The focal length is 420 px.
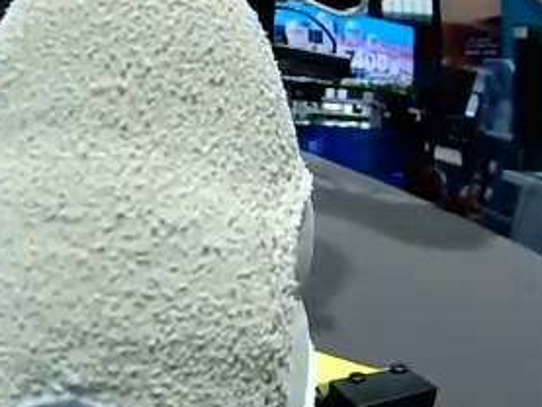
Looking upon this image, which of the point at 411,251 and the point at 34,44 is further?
the point at 411,251

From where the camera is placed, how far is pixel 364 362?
0.173 metres

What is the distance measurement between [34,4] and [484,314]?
0.262 metres

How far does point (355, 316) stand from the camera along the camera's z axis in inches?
8.47

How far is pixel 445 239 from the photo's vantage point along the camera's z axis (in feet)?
1.177

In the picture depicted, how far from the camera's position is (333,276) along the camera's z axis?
10.36 inches

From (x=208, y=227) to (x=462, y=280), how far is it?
27.0cm

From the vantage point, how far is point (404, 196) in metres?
0.515

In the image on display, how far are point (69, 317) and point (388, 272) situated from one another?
0.259 metres

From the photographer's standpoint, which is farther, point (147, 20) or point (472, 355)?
point (472, 355)

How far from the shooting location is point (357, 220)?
15.43 inches

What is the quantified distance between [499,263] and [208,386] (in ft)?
1.104

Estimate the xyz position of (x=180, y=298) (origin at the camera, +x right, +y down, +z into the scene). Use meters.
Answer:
(-0.010, 0.011, 0.048)

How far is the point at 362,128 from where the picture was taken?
9.768ft

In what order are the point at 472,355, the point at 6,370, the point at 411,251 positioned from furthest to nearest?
1. the point at 411,251
2. the point at 472,355
3. the point at 6,370

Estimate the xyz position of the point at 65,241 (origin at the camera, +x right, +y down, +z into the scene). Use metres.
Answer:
(-0.024, 0.005, 0.045)

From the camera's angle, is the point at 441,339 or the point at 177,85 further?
the point at 441,339

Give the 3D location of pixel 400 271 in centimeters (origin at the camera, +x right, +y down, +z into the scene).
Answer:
(9.3, 4.6, 28.1)

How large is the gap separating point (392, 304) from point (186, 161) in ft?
0.683

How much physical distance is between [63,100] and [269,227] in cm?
3.2

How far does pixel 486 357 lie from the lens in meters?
0.180

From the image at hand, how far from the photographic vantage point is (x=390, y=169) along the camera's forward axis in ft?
10.461

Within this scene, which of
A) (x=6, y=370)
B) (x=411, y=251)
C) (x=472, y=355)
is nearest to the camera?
(x=6, y=370)
